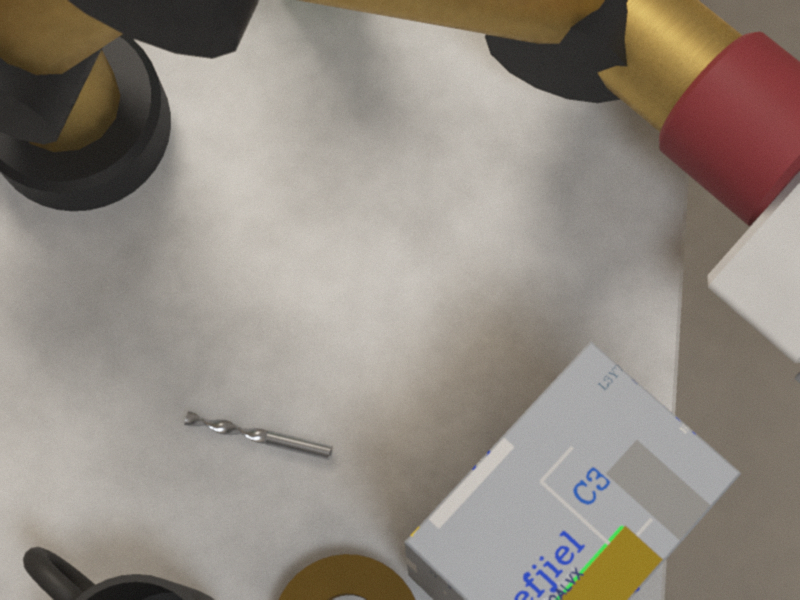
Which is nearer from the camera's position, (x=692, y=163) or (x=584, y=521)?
(x=584, y=521)

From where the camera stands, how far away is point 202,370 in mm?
631

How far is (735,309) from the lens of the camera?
54.8 centimetres

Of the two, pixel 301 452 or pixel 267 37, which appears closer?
pixel 301 452

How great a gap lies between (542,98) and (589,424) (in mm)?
262

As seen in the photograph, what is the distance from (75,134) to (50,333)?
9.7 cm

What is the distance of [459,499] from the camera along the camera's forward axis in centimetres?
44.0

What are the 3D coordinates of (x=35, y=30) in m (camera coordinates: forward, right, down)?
(0.475, -0.130, -0.096)

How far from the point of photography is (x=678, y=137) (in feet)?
1.81

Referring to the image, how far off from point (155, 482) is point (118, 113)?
0.570 feet

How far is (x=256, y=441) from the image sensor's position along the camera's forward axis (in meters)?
0.62

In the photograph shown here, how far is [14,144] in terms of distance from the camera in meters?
0.62

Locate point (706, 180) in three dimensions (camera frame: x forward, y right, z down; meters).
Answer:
(0.556, 0.128, -0.050)

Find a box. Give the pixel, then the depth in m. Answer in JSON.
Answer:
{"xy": [572, 497], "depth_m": 0.439}

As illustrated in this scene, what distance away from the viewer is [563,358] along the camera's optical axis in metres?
0.63

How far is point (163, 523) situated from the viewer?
0.61 m

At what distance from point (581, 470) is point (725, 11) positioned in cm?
119.1

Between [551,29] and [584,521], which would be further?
[551,29]
